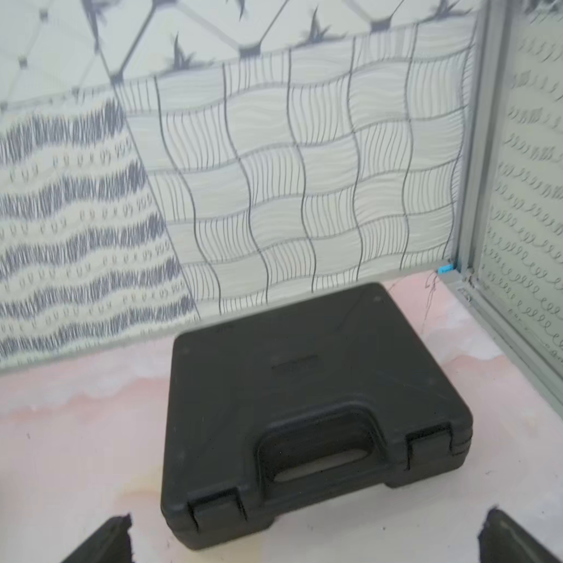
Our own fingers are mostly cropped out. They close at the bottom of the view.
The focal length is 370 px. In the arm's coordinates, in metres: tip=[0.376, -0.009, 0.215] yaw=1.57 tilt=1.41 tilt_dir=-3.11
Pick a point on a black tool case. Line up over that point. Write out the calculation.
Black tool case: pixel (308, 385)
Spot straight below the gripper: below the picture
Offset right in the picture: about -0.020 m
Offset up in the picture: about 0.174 m
Picture right, in the arm's axes = (cos(yaw), sin(yaw)) = (cos(1.57), sin(1.57)) = (0.001, 1.000)
Picture up, in the arm's axes = (-sin(yaw), cos(yaw)) = (-1.000, 0.001)
Move = offset right * picture right + offset up * picture up = -0.020 * (0.001, 1.000) + 0.174 * (-1.000, 0.001) = (-0.174, -0.020) m
Target = tip + move = (0.376, -0.009) + (-0.174, -0.020) = (0.202, -0.029) m
Length of the move = sqrt((-0.174)^2 + (-0.020)^2) = 0.175 m
Lined up before moving (within 0.02 m)? 0.175 >= 0.02, so no
